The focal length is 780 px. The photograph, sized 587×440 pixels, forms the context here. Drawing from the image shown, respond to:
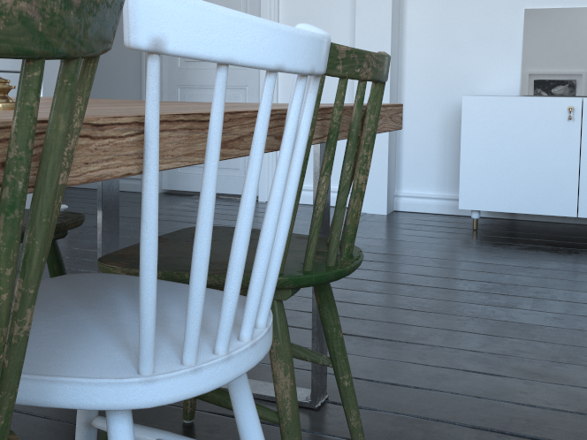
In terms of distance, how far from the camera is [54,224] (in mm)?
647

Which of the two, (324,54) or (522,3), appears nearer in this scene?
(324,54)

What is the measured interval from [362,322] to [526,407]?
2.46 feet

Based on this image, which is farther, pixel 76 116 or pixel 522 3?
pixel 522 3

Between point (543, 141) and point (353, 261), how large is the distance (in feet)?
9.54

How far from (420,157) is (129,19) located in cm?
424

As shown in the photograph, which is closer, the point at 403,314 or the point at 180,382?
the point at 180,382

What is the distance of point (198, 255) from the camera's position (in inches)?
32.6

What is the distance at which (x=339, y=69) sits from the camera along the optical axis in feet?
3.95

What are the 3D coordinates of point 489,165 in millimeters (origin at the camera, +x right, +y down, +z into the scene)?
(1038, -290, 4135)

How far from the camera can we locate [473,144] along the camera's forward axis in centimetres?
415

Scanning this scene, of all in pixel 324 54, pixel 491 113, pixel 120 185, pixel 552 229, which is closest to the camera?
pixel 324 54

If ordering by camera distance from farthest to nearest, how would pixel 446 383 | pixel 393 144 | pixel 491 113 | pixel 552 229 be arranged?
pixel 393 144 → pixel 552 229 → pixel 491 113 → pixel 446 383

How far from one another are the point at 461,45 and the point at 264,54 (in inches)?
160

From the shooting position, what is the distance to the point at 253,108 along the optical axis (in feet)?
3.80

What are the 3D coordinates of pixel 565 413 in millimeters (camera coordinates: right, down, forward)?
(637, 450, 1882)

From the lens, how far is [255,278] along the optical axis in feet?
3.07

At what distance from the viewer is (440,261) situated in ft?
11.4

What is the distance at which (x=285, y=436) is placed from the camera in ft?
4.33

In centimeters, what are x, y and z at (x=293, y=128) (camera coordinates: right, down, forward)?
(0, -11, 89)

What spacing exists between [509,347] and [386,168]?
2469 mm

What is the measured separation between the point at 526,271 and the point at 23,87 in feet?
10.0

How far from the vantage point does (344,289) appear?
2.98 meters
